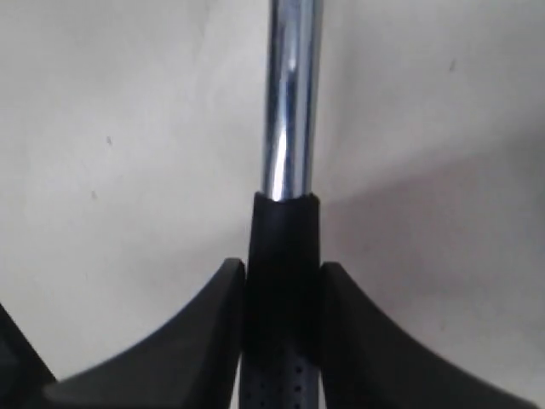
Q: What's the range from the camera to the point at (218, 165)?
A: It's about 5.5 inches away.
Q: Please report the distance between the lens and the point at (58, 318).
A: About 7.5 inches from the camera.
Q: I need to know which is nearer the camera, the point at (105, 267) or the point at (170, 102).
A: The point at (170, 102), it seems.
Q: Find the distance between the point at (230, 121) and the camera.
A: Close to 5.2 inches.
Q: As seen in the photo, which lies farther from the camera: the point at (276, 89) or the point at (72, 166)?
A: The point at (72, 166) sits farther back.
